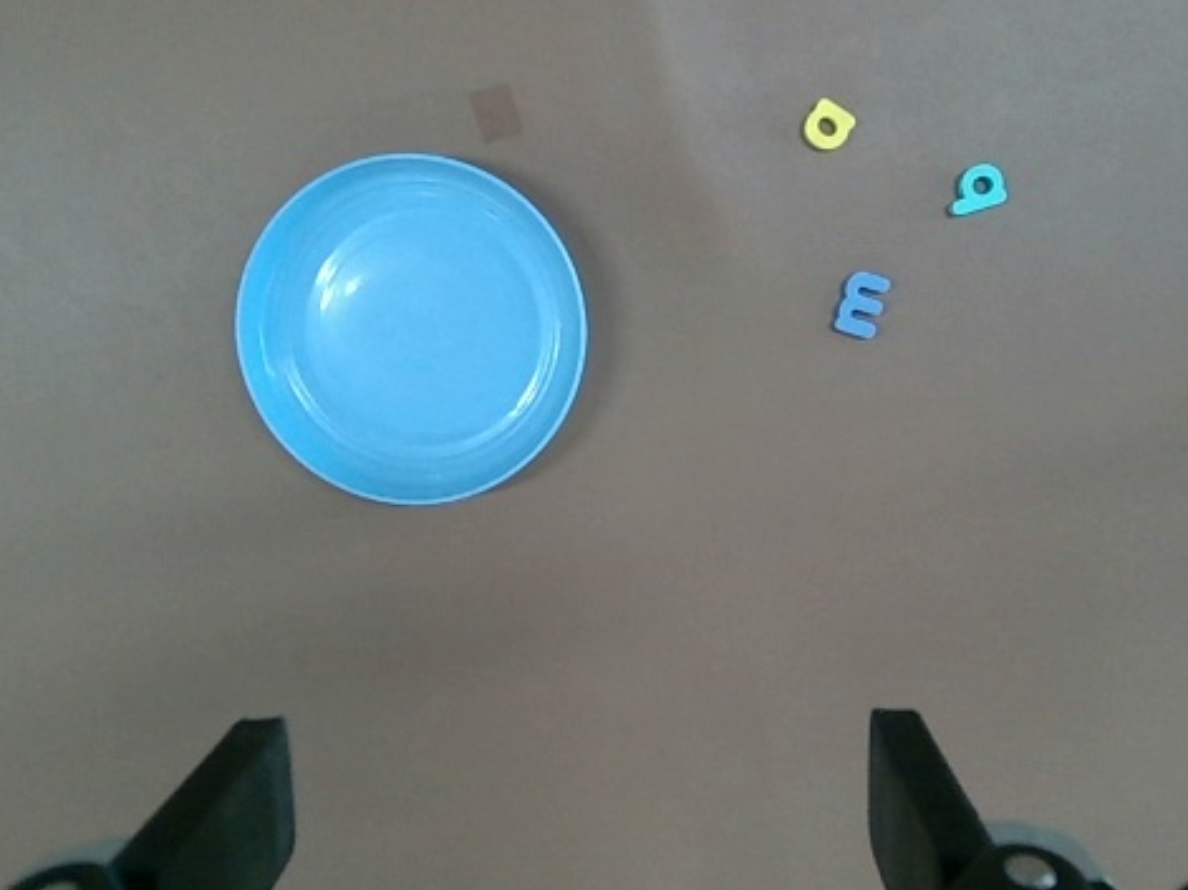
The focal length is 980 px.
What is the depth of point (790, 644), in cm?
59.3
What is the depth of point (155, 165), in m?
0.565
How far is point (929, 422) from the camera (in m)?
0.578
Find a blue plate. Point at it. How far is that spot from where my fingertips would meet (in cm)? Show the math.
Where the fingertips would meet: pixel (584, 730), depth ≈ 16.4 cm
Blue plate: pixel (412, 313), depth ≈ 56.7 cm
Forward = object depth - fingertip depth = 56.7 - 16.4 = 40.3 cm
Right of the fingertips ≈ -12.5 cm
Down from the fingertips ≈ -9.0 cm
Straight-line distance = √(forward² + right² + down²) = √(40.3² + (-12.5)² + (-9.0)²) = 43.1 cm
